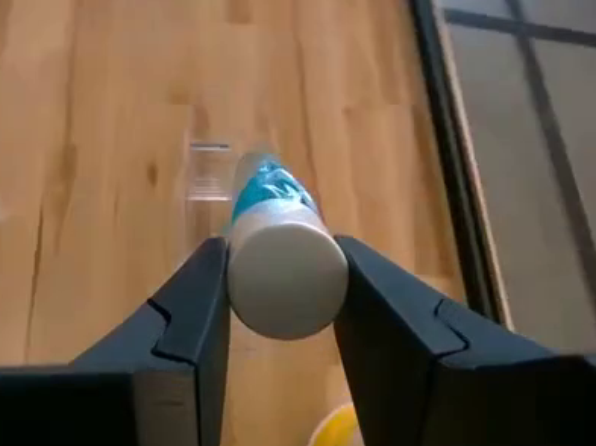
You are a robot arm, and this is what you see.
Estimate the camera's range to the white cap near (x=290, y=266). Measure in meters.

0.090 meters

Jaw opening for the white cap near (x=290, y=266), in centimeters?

2.2 centimeters

